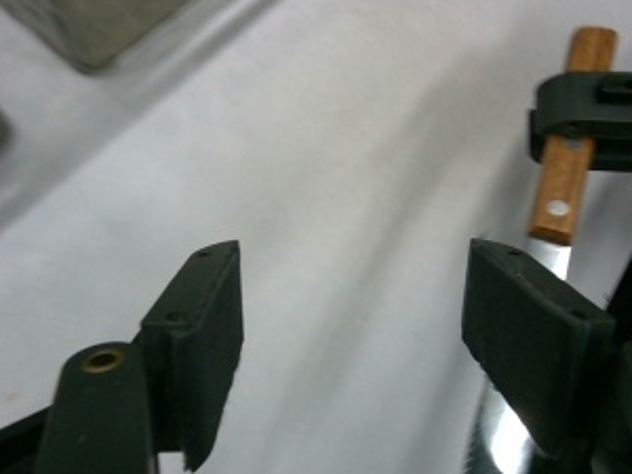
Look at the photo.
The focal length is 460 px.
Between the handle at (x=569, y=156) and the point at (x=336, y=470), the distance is 14 cm.
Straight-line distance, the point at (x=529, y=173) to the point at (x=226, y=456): 19 cm.
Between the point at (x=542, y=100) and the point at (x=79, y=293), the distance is 18 cm.
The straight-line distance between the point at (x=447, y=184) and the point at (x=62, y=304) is 17 cm.
